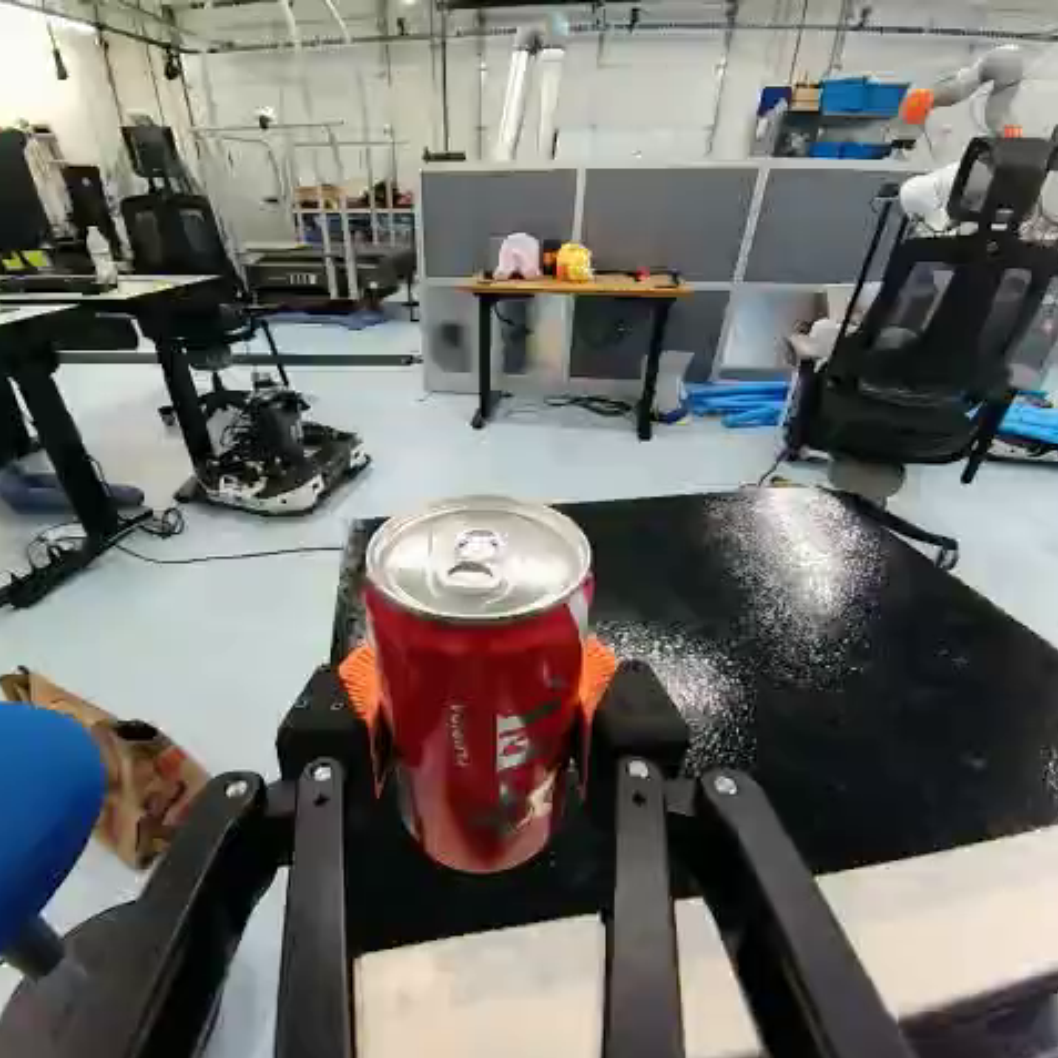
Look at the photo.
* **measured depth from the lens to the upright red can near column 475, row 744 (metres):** 0.132
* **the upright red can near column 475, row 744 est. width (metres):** 0.049
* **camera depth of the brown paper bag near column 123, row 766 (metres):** 0.882
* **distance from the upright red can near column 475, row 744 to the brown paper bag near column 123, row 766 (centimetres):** 100.5
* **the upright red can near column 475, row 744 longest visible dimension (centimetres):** 11.4
